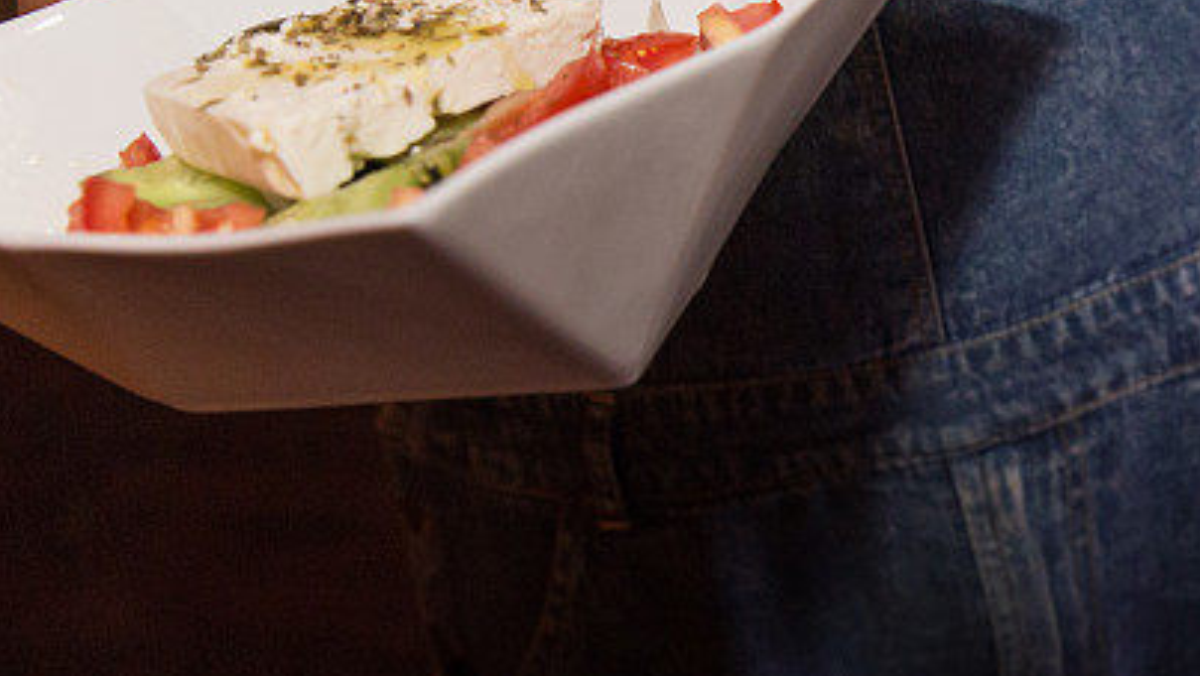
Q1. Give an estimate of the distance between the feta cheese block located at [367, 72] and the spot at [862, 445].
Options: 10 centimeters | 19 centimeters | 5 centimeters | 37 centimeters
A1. 19 centimeters

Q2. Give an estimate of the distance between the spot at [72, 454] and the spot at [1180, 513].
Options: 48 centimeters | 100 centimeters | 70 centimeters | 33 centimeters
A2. 33 centimeters

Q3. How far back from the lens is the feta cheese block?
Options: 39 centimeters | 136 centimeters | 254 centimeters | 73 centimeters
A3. 39 centimeters

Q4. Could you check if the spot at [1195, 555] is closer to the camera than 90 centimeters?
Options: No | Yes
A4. Yes

